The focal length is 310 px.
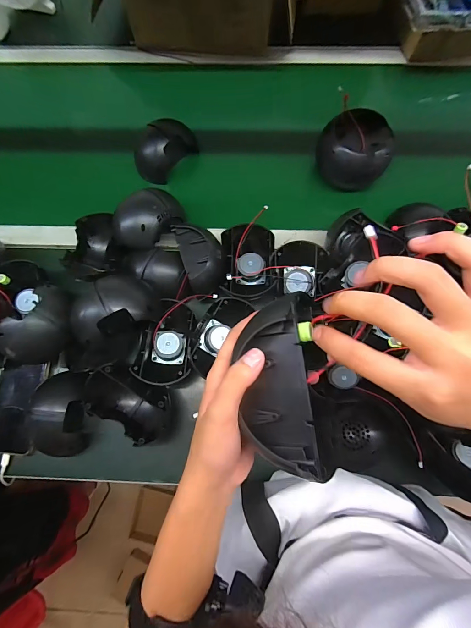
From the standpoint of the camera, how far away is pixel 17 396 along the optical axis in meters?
0.505

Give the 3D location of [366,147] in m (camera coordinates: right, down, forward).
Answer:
(0.224, -0.285, 0.537)

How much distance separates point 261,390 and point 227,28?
745 mm

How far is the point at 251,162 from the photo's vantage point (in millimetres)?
662

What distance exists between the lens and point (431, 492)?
445 mm

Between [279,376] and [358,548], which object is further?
[358,548]

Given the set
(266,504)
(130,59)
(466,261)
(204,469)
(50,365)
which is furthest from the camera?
(130,59)

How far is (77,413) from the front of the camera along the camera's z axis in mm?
477

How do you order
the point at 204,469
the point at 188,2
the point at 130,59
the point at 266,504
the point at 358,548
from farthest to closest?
the point at 130,59, the point at 188,2, the point at 266,504, the point at 358,548, the point at 204,469

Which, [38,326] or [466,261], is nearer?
[466,261]

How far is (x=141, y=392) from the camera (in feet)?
1.512

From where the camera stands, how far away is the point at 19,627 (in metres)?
0.943

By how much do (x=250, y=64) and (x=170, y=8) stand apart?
0.624 feet

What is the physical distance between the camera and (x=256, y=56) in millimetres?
681

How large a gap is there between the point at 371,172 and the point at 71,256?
0.538 m

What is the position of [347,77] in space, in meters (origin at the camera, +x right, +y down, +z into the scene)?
(0.272, -0.572, 0.758)

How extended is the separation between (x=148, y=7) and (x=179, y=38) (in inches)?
2.95

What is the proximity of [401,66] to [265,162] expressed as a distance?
400 millimetres

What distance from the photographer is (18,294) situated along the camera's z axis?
0.521 m

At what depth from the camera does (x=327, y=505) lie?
1.113 ft

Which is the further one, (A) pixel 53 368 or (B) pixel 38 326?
(A) pixel 53 368

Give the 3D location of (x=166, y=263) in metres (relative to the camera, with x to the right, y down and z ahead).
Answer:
(-0.116, -0.084, 0.522)

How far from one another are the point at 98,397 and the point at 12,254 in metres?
0.303
